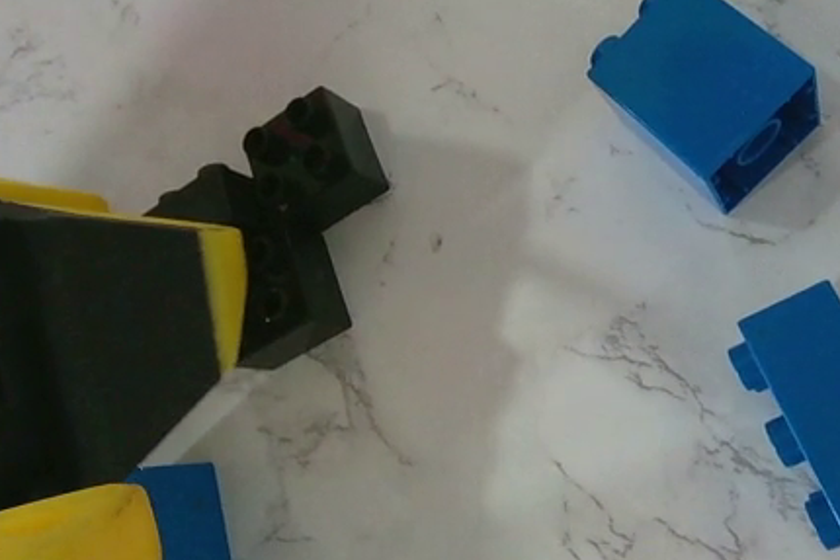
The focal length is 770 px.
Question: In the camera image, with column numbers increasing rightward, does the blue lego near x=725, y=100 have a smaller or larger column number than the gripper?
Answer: Larger.

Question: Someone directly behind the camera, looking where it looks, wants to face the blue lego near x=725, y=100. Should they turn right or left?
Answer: Right.

